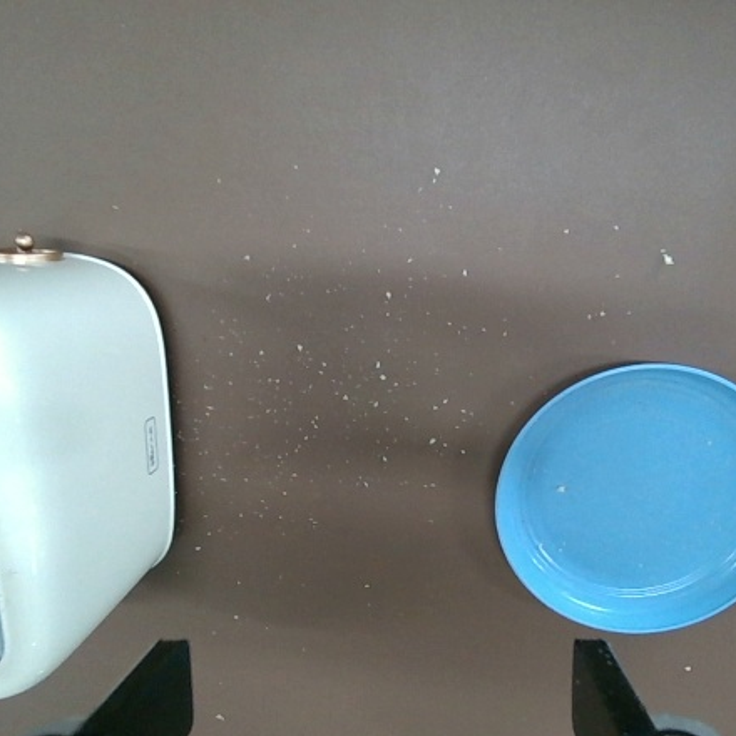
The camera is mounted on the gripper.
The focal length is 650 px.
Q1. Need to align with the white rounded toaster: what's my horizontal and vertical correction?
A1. left: 17.7cm, up: 2.1cm

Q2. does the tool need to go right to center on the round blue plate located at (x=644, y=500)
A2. yes

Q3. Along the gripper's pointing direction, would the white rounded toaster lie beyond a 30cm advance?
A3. no

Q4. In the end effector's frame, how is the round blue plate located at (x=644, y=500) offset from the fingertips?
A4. right: 16.2cm, down: 2.7cm, forward: 28.5cm

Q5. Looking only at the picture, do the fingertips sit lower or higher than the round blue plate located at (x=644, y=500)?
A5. lower

